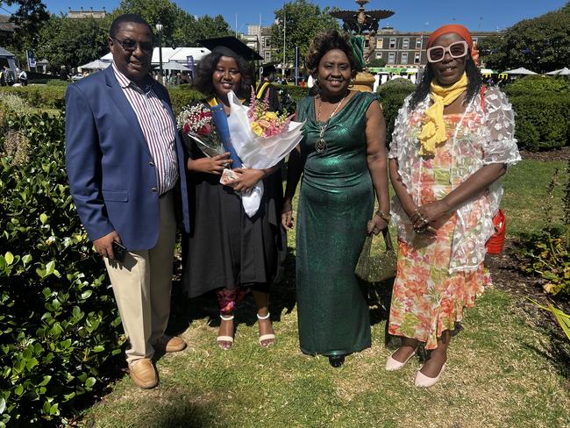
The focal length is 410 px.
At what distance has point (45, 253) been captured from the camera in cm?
271

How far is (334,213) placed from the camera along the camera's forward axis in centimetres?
279

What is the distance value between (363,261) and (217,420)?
4.58ft

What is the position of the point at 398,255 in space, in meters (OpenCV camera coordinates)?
(0.79, 0.29, 2.85)

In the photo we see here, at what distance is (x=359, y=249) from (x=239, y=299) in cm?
114

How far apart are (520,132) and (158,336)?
1117 centimetres

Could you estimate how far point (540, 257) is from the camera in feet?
14.6

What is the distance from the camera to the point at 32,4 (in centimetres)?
2264

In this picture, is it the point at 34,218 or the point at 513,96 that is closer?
the point at 34,218

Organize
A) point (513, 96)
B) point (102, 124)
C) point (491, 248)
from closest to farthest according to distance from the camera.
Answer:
point (102, 124) < point (491, 248) < point (513, 96)

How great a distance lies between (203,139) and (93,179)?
2.42 ft

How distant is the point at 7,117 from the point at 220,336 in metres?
5.27

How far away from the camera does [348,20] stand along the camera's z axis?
12.9m

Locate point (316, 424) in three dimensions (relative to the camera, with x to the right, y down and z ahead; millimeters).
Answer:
(197, 1327, 2600)

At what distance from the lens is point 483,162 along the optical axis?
7.55 ft

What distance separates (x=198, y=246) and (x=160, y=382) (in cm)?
100

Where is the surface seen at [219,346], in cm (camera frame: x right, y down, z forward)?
(-53, 108, 334)

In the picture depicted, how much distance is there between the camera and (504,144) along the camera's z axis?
2221 millimetres

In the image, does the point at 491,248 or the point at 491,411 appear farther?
the point at 491,248

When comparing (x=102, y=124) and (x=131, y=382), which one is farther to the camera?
(x=131, y=382)

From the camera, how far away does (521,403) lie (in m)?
2.76

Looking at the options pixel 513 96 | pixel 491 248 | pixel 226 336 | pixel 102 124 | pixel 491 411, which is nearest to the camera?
pixel 102 124

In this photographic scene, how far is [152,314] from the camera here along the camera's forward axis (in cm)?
308
